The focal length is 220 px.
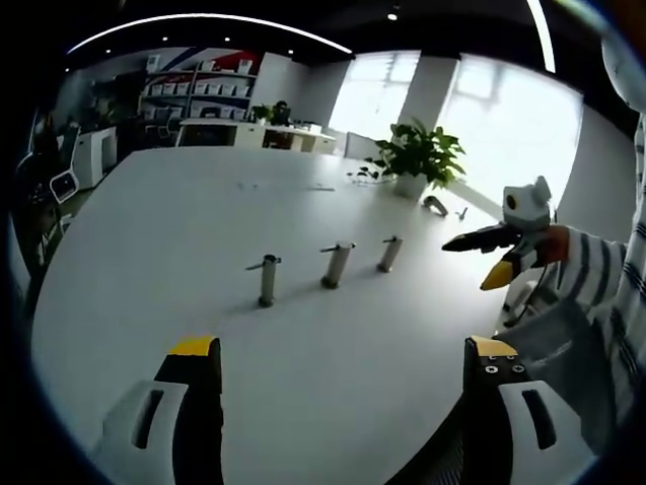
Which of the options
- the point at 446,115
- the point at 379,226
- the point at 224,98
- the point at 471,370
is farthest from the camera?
the point at 224,98

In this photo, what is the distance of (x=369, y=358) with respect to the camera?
0.659ft

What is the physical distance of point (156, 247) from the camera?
0.249 meters

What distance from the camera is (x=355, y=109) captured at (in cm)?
334.5

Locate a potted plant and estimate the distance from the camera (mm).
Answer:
(415, 161), 769 mm

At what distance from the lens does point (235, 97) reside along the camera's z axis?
3740 mm

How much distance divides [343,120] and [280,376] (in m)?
4.262

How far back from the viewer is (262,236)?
1.131ft

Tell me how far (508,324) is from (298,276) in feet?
4.341

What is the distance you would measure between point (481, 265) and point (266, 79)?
215.67 inches

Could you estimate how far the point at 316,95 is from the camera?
4160 millimetres

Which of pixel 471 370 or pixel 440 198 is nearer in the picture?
pixel 471 370

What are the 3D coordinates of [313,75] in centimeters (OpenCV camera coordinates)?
(-31.6, -416.1, 416.8)

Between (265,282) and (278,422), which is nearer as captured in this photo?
(278,422)

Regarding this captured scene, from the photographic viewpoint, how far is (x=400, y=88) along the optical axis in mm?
2547

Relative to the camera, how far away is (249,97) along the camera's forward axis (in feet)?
12.708

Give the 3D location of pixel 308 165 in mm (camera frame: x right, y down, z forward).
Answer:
(-64, -329, 883)

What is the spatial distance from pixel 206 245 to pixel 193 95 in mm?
5094
